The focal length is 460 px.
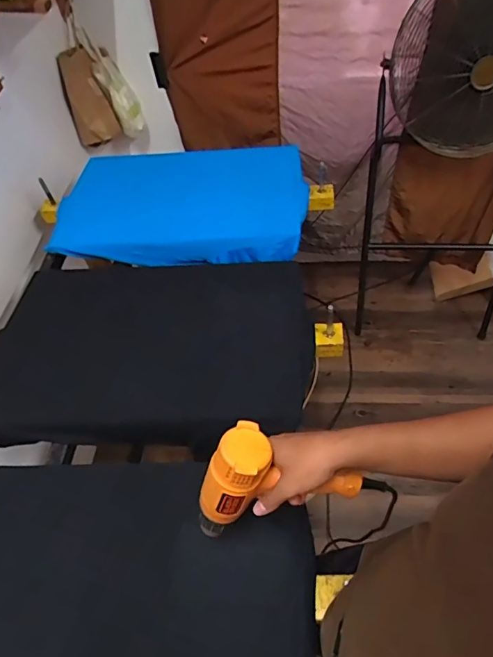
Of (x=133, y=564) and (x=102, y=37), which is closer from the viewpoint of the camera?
(x=133, y=564)

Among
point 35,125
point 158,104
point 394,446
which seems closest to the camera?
point 394,446

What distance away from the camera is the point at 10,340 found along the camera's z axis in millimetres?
1043

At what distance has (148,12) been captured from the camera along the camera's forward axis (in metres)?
1.617

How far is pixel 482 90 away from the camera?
51.25 inches

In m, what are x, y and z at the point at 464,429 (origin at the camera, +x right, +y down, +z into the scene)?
(0.235, 0.109, 0.470)

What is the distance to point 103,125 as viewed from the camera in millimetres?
1707

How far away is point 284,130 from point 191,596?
150.6cm

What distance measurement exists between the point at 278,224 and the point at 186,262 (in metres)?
0.250

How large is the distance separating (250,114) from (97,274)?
35.95 inches

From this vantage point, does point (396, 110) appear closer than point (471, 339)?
Yes

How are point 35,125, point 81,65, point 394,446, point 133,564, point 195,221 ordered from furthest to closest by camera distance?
point 81,65, point 35,125, point 195,221, point 133,564, point 394,446

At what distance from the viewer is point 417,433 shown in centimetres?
48.4

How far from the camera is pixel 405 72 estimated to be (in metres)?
1.475

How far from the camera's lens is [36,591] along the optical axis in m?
0.638

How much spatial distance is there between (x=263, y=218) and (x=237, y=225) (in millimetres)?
69

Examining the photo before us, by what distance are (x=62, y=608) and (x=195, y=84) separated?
5.298ft

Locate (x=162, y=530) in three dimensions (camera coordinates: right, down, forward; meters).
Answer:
(-0.128, 0.311, 0.697)

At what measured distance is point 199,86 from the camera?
1.685 meters

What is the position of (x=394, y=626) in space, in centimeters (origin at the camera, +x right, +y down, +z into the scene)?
(11.4, 23.1, 33.0)

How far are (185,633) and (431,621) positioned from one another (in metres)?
0.460

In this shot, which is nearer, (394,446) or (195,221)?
(394,446)

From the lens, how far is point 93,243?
122.3cm
